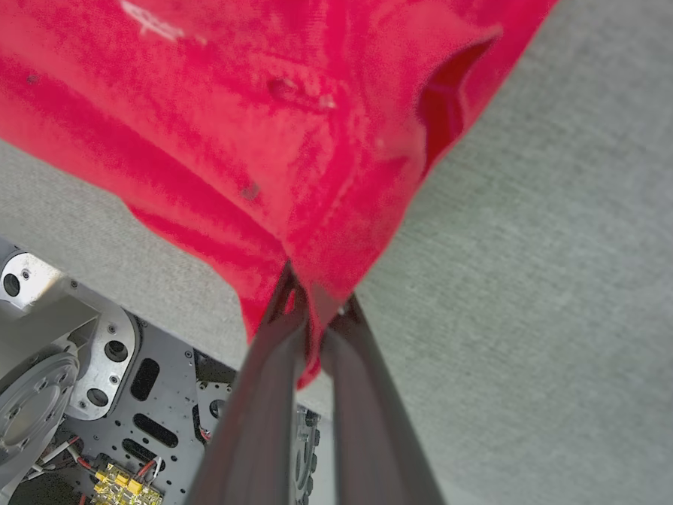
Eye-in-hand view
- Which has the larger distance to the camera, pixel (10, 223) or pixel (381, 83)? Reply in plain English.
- I think pixel (10, 223).
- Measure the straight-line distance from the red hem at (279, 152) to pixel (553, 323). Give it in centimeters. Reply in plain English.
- 9.9 centimetres
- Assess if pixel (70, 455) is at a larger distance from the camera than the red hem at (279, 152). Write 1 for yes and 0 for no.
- 1
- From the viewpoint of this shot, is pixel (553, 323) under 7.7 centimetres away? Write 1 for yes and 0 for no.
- 0
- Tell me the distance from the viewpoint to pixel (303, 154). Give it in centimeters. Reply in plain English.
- Its depth is about 10.1 centimetres.
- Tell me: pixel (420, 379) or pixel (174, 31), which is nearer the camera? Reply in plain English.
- Pixel (174, 31) is nearer.
